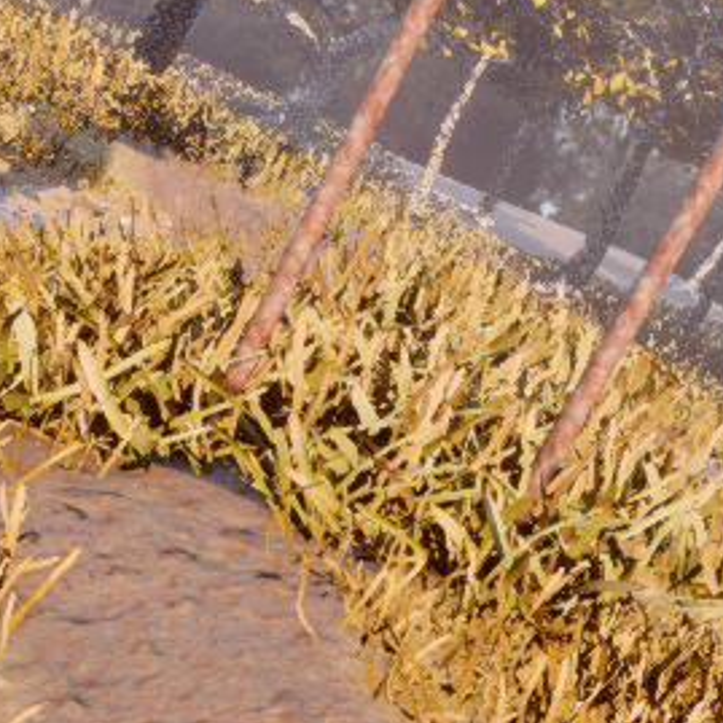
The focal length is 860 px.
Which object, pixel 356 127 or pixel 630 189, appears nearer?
pixel 356 127

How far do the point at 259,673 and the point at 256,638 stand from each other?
0.28 m

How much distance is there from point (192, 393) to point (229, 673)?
10.6 feet

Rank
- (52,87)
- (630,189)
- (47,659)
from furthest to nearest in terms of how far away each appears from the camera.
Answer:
(630,189) > (52,87) > (47,659)

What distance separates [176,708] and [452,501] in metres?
2.68

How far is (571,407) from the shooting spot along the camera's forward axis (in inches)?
203

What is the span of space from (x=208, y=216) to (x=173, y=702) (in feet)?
49.2

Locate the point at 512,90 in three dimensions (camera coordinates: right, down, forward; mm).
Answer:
(10586, -18273, 58278)

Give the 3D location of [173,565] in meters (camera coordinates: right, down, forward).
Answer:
(-0.88, 1.03, 4.51)

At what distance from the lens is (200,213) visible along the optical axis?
17667mm

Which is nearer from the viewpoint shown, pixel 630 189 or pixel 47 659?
pixel 47 659

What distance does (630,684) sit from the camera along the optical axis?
12.8 ft

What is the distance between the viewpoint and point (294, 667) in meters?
3.76

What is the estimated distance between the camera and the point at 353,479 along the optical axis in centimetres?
561

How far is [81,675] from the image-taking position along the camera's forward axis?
348 centimetres

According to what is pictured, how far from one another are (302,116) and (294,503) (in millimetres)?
60967

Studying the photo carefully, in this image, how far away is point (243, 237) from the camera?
17188 millimetres

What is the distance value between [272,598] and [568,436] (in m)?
2.00

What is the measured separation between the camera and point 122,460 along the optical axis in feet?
19.3

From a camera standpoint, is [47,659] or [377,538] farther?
[377,538]

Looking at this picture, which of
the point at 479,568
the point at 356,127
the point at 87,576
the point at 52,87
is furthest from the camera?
the point at 52,87

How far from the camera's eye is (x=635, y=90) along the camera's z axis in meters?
50.7

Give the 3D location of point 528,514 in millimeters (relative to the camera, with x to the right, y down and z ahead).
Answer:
(1076, 976, 5296)
